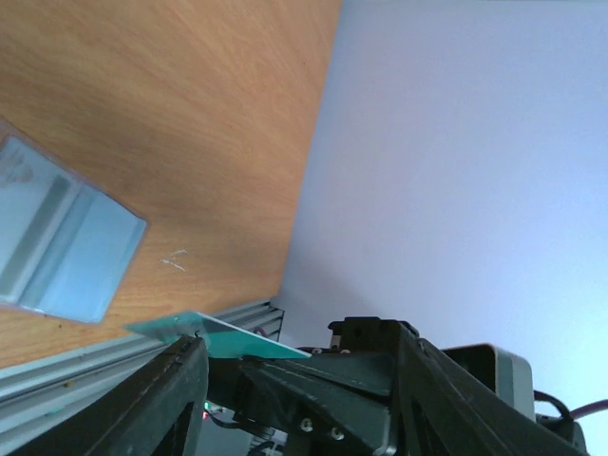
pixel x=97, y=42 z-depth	11 inches
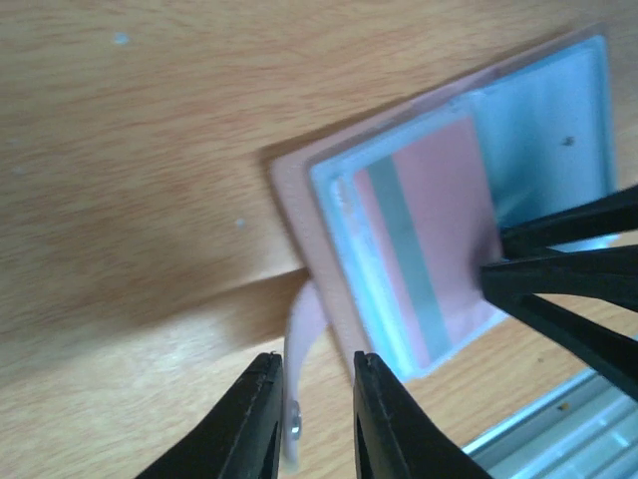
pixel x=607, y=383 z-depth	10 inches
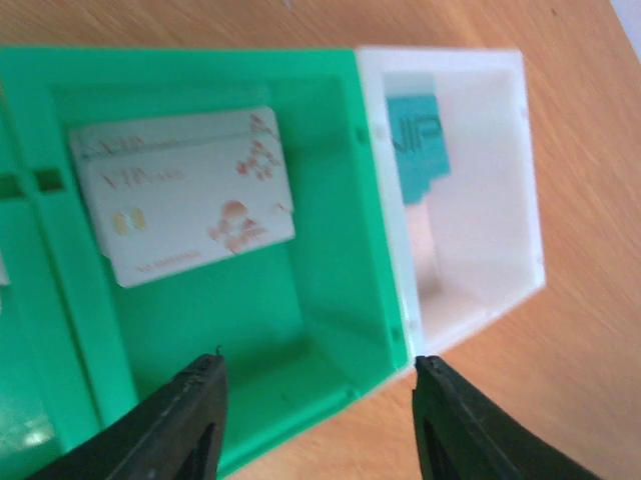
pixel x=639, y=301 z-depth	20 inches
